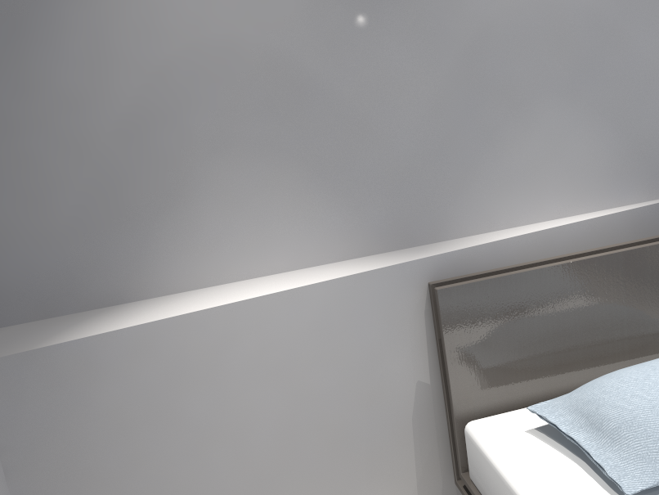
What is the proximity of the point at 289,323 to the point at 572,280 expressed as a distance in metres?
0.85

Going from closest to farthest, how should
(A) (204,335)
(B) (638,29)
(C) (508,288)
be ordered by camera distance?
(A) (204,335) → (C) (508,288) → (B) (638,29)

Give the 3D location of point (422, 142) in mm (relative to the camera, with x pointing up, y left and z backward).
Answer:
(320, -284, -2203)

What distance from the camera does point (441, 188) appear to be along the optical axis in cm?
224

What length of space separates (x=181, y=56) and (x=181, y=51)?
13mm

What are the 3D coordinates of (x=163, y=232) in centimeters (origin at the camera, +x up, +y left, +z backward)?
(4, 48, -212)

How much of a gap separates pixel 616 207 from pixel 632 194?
0.07m

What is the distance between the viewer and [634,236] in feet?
7.69

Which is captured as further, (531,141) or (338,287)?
(531,141)

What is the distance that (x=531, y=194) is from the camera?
2301mm

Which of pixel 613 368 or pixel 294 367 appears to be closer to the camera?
pixel 294 367

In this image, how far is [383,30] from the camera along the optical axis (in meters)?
2.11

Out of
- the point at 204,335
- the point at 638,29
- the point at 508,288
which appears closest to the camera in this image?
the point at 204,335

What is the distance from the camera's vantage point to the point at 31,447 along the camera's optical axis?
1910 mm

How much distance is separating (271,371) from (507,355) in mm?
701

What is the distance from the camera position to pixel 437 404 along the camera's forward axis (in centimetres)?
224

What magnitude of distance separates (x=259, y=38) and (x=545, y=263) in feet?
3.53

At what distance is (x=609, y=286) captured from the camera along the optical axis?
217 centimetres

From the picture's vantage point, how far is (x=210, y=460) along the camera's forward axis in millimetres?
2059

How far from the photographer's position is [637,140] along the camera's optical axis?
7.64 ft

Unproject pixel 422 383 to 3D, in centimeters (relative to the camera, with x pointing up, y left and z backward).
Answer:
(-41, -28, -221)

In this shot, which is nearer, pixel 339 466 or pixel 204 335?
pixel 204 335

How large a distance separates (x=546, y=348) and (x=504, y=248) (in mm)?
327
